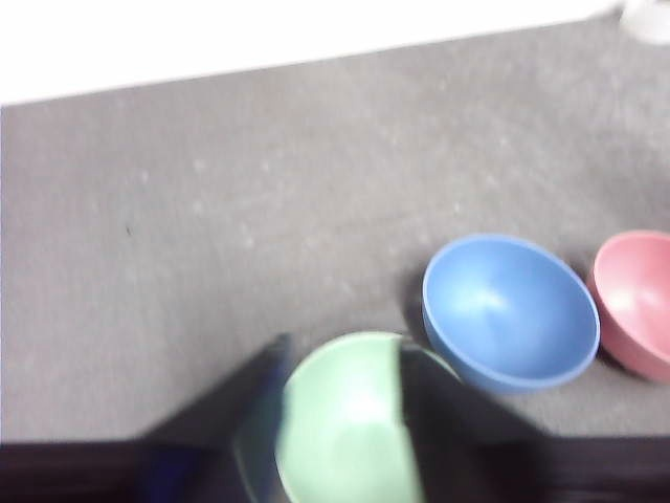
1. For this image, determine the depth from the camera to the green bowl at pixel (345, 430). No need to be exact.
approximately 40 cm
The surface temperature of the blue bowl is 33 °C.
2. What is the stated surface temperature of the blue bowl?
33 °C
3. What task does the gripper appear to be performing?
Grasping or placing a bowl
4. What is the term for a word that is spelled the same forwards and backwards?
Such a word is called a palindrome.
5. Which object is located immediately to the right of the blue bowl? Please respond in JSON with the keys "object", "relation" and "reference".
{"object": "pink bowl", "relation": "next to", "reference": "blue bowl"}
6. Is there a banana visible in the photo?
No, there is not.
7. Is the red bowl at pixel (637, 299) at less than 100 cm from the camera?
yes
